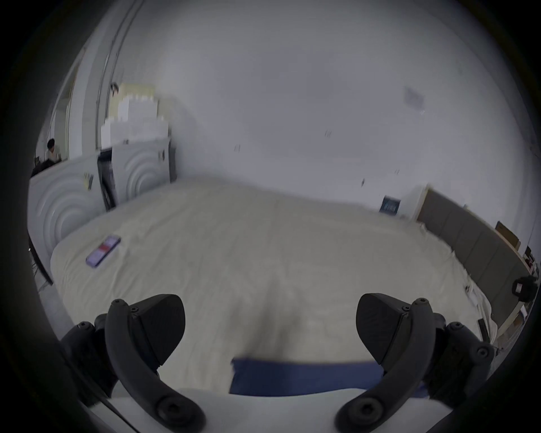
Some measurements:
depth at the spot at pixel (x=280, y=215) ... 0.773 meters
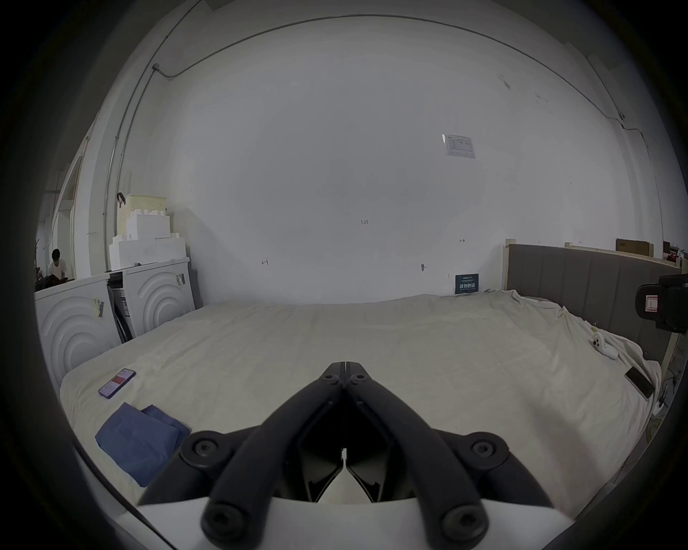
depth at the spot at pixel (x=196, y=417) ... 0.289 meters
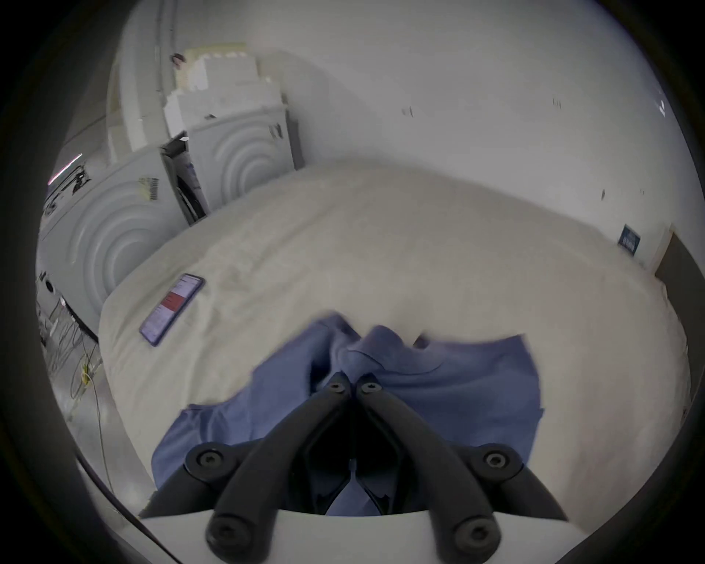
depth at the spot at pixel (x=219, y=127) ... 0.543 meters
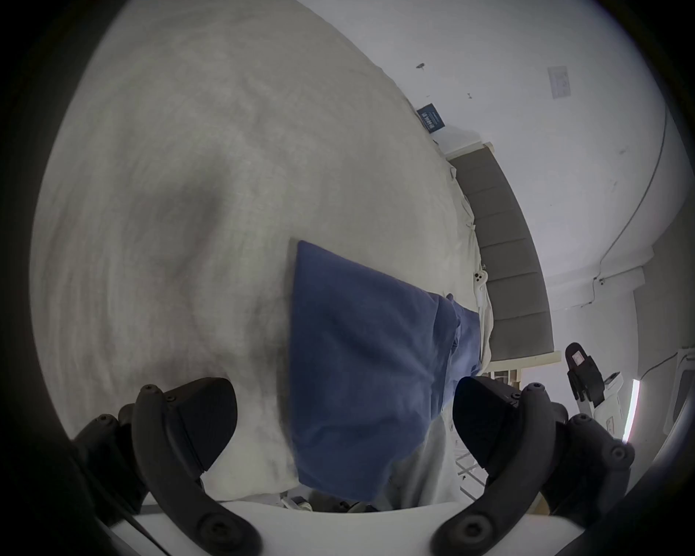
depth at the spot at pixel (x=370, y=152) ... 0.235 meters
